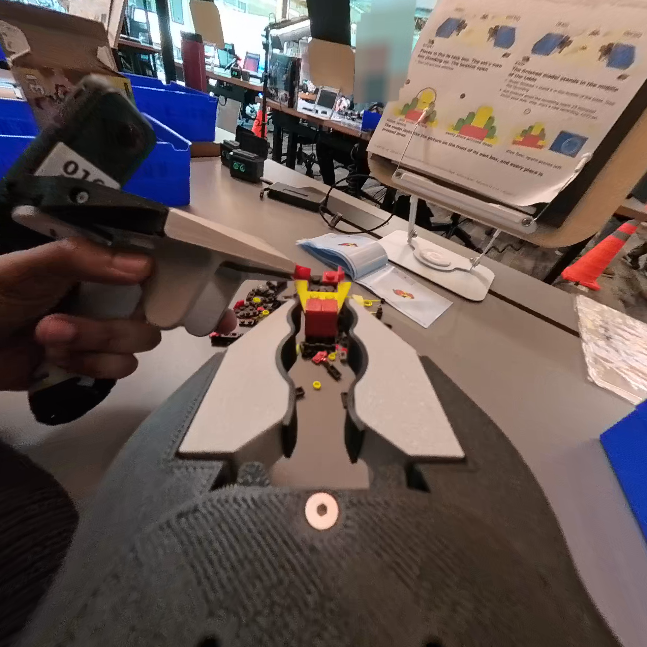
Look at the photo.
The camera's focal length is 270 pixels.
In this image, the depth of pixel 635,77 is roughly 12.1 inches.
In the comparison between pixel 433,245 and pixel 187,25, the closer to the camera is pixel 433,245.
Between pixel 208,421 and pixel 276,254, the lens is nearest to pixel 208,421.
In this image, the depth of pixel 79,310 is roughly 5.9 inches.
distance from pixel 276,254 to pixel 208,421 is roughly 3.7 inches
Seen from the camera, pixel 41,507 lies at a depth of 5.0 inches.
